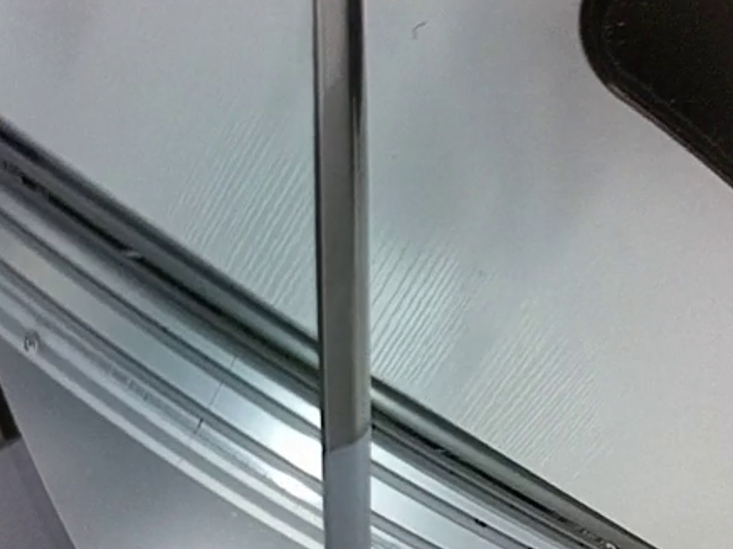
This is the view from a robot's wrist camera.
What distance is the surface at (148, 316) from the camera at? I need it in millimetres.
Approx. 307 mm

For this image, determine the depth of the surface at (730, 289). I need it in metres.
Approx. 0.262 m

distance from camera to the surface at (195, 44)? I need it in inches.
Approx. 11.0 in

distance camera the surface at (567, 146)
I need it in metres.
Approx. 0.263 m

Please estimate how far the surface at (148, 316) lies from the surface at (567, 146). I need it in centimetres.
Approx. 23.8 cm

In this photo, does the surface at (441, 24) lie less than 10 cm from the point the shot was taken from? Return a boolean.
False

